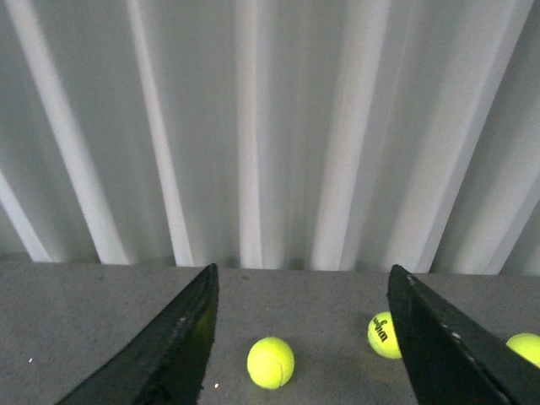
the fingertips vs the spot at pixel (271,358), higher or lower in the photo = higher
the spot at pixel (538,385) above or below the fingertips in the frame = below
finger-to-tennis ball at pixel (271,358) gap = 397 millimeters
